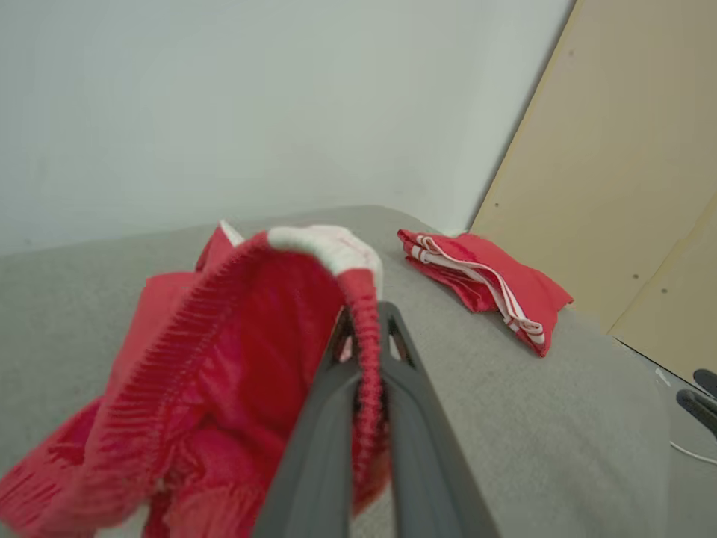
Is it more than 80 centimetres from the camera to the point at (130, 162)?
No.
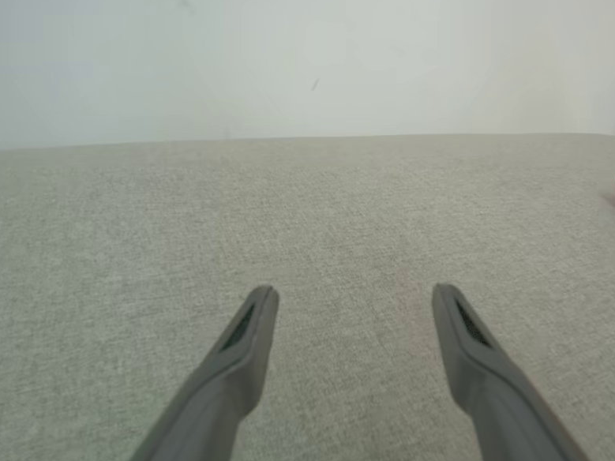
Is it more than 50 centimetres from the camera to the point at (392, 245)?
No.
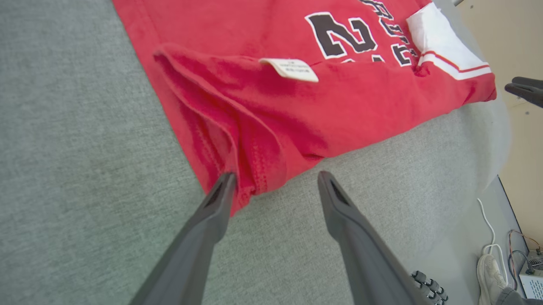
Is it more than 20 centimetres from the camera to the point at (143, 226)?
No.
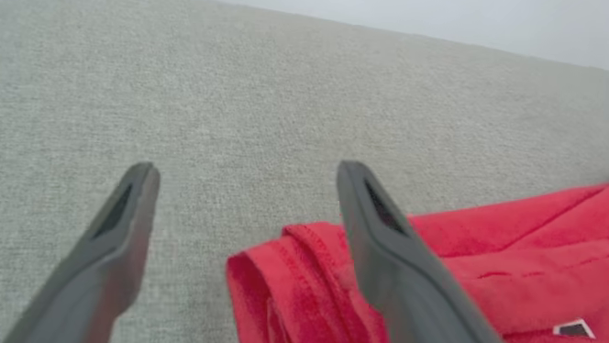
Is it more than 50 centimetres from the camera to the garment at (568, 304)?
No.
